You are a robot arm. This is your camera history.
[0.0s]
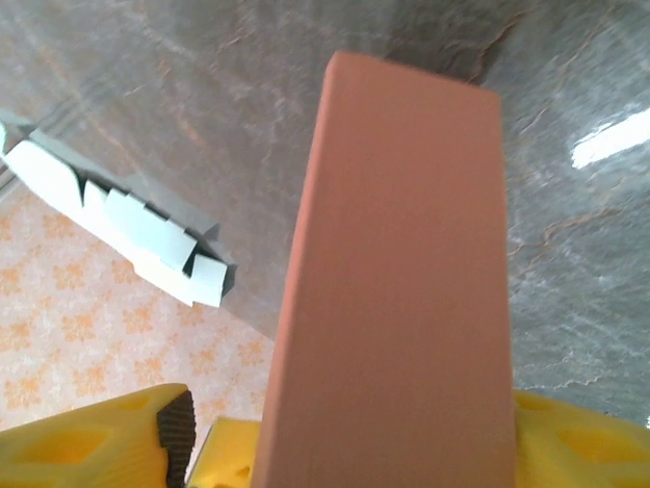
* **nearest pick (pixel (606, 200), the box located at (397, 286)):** box located at (397, 286)
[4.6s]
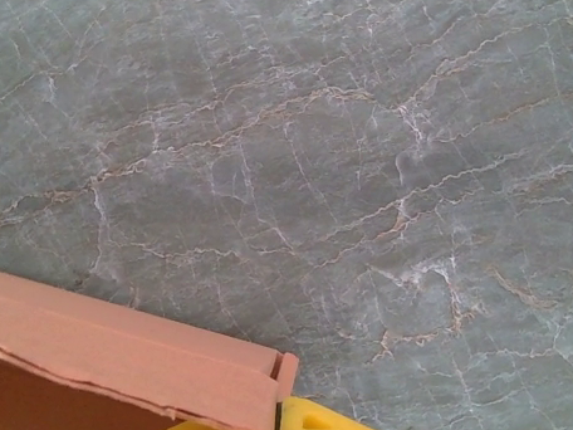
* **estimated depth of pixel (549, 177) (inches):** 8.5
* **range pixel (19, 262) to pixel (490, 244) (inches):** 8.3
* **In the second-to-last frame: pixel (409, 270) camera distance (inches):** 2.7
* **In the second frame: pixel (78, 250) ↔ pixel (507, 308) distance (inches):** 7.4
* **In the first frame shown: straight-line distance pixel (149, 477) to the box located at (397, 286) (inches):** 2.0
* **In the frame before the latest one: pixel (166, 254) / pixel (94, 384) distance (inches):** 17.6
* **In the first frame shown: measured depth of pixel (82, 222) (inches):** 21.1
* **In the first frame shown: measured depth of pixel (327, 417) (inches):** 2.4
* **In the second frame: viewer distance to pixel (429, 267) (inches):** 8.3
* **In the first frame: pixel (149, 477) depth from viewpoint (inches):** 2.5
